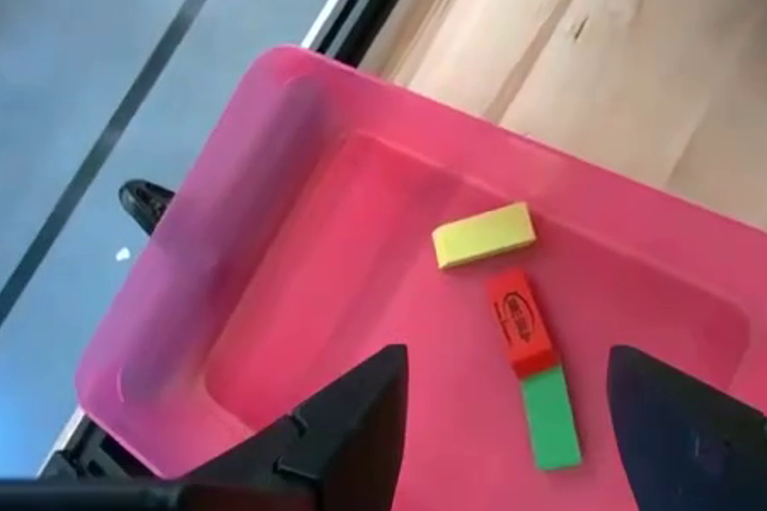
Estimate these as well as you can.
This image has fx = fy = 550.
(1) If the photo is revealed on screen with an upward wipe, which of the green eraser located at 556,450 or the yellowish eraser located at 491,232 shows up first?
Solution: the green eraser
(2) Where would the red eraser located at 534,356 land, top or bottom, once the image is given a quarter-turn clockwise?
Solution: bottom
